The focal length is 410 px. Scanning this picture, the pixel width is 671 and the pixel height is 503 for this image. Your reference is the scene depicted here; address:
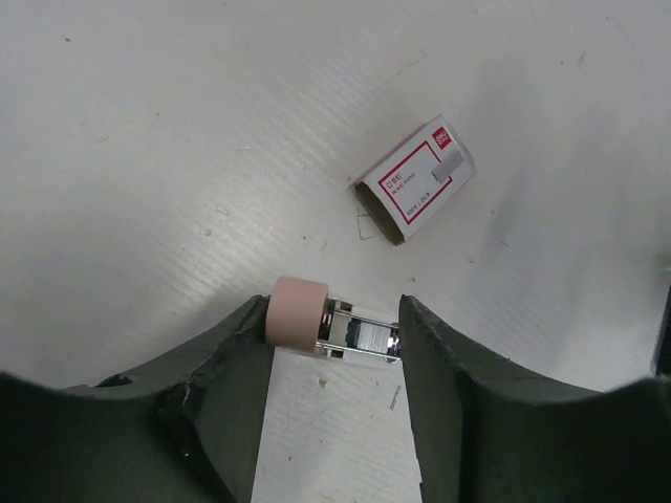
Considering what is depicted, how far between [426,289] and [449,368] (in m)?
0.14

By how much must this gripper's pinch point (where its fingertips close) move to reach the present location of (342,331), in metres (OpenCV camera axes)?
(0.003, 0.015, 0.031)

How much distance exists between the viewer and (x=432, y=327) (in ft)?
0.36

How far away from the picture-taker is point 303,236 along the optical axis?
0.644ft

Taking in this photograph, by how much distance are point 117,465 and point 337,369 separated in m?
0.15

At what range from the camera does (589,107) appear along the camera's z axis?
0.31m

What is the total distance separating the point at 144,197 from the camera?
0.17 m

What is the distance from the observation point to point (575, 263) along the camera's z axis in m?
0.28

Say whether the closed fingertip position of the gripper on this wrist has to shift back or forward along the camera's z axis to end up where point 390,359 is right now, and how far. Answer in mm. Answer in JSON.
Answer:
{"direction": "forward", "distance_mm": 48}

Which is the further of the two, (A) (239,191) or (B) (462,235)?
(B) (462,235)

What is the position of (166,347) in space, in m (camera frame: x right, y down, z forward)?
(-0.068, 0.037, 0.165)

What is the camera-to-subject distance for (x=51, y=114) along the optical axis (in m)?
0.16

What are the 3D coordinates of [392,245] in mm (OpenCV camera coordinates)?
(30, -5, 217)

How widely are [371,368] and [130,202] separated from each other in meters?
0.13

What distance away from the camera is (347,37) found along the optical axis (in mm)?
220

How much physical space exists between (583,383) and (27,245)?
12.43 inches

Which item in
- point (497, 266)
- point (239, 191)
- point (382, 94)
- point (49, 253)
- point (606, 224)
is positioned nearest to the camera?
point (49, 253)

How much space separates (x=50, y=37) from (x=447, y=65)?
0.20 m

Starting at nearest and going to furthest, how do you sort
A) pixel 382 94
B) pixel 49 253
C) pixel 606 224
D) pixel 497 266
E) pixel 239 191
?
pixel 49 253 → pixel 239 191 → pixel 382 94 → pixel 497 266 → pixel 606 224

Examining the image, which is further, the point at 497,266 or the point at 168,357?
the point at 497,266

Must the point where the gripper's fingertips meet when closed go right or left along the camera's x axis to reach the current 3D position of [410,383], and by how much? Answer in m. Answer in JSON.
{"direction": "right", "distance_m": 0.022}

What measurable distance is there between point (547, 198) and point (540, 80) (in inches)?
3.37

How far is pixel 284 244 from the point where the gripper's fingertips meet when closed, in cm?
5.4

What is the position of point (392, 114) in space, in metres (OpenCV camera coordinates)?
(0.031, -0.078, 0.227)

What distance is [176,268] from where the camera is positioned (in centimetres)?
17.0

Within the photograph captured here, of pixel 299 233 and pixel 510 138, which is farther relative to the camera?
pixel 510 138

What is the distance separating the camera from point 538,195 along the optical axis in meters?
0.27
